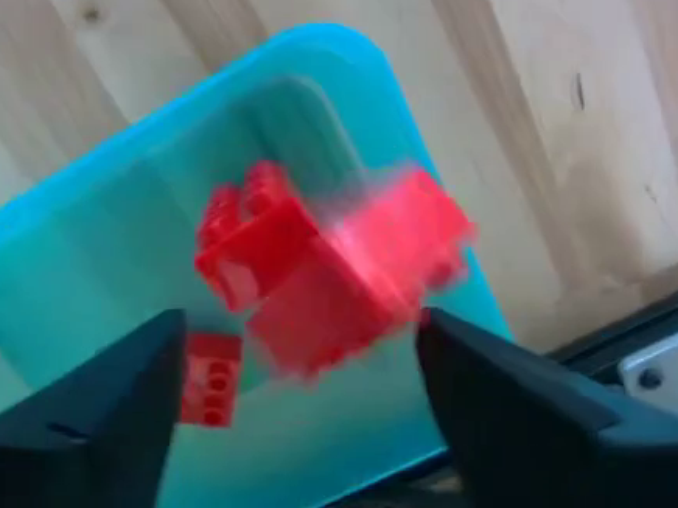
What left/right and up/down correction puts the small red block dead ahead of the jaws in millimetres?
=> 32 left, 62 down
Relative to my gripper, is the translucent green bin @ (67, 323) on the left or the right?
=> left
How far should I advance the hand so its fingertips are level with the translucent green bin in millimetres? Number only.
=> 90
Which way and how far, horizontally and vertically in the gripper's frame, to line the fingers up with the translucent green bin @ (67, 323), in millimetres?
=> 93 left, 47 down
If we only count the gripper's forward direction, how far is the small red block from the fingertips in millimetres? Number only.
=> 73
